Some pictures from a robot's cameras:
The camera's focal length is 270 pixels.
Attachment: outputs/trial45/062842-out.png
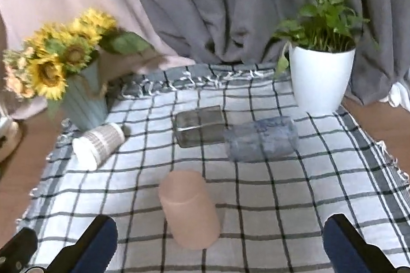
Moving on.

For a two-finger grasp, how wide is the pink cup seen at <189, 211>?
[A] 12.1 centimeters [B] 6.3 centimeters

[B]

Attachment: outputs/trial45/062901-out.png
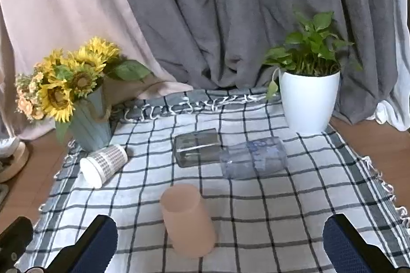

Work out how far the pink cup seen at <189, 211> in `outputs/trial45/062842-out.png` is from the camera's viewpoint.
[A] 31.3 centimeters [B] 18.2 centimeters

[A]

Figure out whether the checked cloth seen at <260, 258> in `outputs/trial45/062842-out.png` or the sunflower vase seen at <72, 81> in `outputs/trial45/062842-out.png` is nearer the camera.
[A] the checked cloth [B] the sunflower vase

[A]

